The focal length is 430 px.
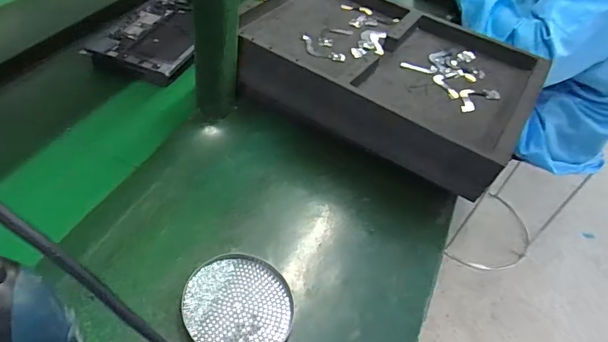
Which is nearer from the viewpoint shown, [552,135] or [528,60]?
[528,60]

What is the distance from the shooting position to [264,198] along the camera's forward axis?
550 mm

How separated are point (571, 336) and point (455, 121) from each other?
1.225m

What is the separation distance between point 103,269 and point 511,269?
58.65 inches

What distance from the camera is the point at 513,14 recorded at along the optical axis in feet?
2.922

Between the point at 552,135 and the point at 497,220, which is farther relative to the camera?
the point at 497,220

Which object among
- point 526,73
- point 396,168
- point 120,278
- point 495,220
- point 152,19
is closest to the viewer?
point 120,278

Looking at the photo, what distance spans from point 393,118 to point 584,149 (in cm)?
83.2

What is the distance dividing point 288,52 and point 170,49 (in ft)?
0.826

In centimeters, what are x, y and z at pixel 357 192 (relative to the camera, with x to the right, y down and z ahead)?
(6.8, 2.9, 58.1)

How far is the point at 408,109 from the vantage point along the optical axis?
1.916 ft

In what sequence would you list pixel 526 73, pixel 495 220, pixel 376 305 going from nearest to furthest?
1. pixel 376 305
2. pixel 526 73
3. pixel 495 220

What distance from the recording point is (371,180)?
0.592 meters

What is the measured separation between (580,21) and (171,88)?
0.706 metres

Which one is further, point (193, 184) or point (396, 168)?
point (396, 168)

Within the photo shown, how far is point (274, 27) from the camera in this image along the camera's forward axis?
2.198 ft

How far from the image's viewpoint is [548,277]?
161.8cm

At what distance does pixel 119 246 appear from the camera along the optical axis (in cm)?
46.1

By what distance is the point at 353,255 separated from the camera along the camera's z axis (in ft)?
1.713

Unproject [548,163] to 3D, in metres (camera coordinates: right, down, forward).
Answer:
(0.603, -0.019, 1.161)

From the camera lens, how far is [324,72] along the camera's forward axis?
57.1 centimetres

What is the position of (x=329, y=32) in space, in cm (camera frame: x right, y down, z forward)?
(3.8, -22.7, 70.9)

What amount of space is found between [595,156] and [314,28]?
87.2cm
